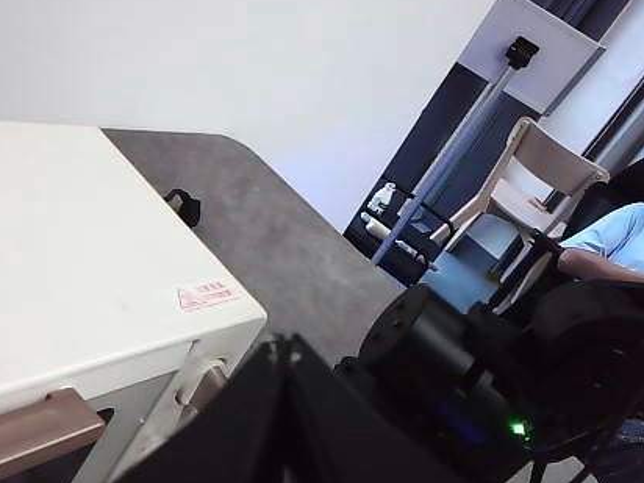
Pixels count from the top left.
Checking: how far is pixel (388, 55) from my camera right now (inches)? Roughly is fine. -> The camera is 54 inches from pixel (388, 55).
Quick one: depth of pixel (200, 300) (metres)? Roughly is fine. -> The camera is 0.41 metres from pixel (200, 300).
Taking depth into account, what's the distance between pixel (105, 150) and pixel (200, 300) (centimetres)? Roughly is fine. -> They're about 15 centimetres apart.
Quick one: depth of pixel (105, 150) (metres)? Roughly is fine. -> Pixel (105, 150) sits about 0.48 metres away.
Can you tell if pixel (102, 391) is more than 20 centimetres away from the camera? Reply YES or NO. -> YES
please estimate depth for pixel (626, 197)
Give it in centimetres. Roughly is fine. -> About 223 centimetres from the camera.
